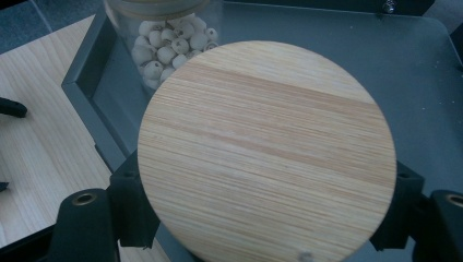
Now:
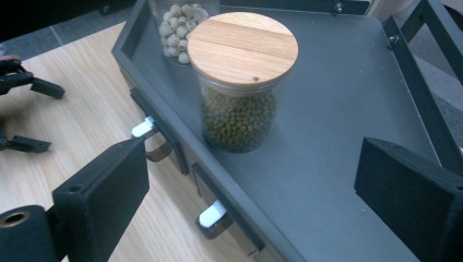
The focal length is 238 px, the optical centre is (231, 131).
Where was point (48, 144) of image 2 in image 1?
[7, 184]
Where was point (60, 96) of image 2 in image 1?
[22, 114]
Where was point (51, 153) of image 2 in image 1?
[11, 192]
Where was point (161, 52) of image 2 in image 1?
[138, 81]
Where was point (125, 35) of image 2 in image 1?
[83, 57]
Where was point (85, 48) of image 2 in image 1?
[55, 47]
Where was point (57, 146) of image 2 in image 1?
[18, 184]
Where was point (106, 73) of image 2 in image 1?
hidden
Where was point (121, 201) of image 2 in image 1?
on the gripper
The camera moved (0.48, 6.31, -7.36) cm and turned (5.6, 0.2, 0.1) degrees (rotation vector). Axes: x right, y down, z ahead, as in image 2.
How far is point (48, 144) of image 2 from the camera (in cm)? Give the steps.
Same point in image 1: (7, 184)
Lens distortion: small
With the camera's turn undone = (7, 184) rotated by (-5.6, -0.2, -0.1) degrees = (-1, 210)
Parallax in y = 210 - 144 = 66 px
Pixels from centre = 210 - 131 = 79 px
Depth = (focal length * move down - pixels from centre * move ahead) / parallax = (238 * 6.31 - 79 * (-7.36)) / 66 = (1501.78 - (-581.44)) / 66 = 2083.22 / 66 = 31.6 cm
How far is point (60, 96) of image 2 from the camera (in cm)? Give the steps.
Same point in image 1: (22, 114)
Lens distortion: small
With the camera's turn undone = (22, 114) rotated by (-5.6, -0.2, -0.1) degrees = (21, 138)
Parallax in y = 138 - 96 = 42 px
Pixels from centre = 138 - 131 = 7 px
Depth = (focal length * move down - pixels from centre * move ahead) / parallax = (238 * 6.31 - 7 * (-7.36)) / 42 = (1501.78 - (-51.52)) / 42 = 1553.3 / 42 = 37.0 cm
